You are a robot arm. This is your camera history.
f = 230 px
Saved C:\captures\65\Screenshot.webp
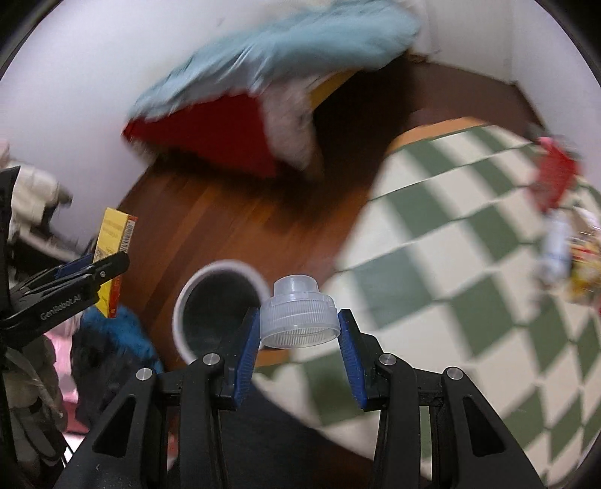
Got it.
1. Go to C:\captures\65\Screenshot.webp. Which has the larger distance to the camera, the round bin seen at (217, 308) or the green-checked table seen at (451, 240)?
The round bin.
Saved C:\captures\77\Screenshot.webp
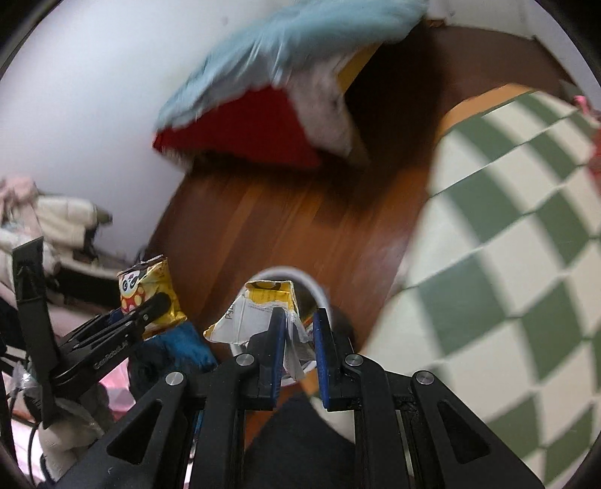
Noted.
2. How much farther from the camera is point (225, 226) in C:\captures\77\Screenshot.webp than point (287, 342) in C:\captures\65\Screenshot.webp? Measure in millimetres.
1004 mm.
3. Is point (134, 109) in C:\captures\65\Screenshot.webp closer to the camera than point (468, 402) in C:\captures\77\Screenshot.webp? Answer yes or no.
No.
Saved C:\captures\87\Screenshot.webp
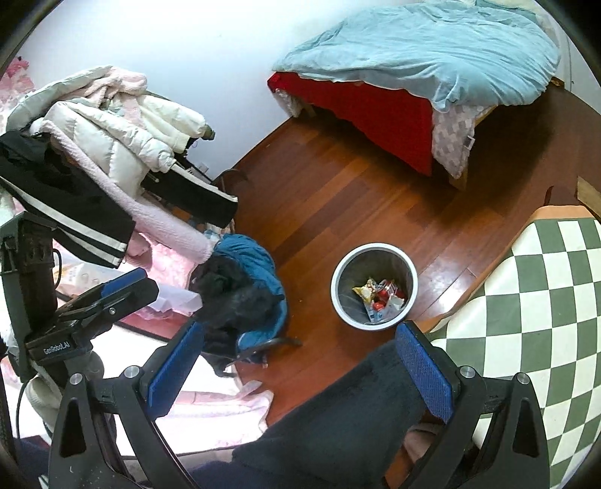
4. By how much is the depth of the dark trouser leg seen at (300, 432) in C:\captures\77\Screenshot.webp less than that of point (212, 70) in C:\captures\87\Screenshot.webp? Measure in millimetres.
1008 mm.
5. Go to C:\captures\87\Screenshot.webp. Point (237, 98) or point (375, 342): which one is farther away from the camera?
Point (237, 98).
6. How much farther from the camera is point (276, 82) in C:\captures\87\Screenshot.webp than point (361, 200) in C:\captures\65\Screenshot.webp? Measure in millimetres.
572 mm.
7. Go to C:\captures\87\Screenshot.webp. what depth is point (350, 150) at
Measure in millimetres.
1274 mm.
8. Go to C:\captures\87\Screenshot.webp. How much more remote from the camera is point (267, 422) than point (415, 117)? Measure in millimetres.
164 mm.
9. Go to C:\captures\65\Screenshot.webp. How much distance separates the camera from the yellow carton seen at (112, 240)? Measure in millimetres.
162 mm.
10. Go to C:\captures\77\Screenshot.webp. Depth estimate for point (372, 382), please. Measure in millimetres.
65 mm.
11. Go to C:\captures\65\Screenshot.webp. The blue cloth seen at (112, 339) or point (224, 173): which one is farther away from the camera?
Point (224, 173).
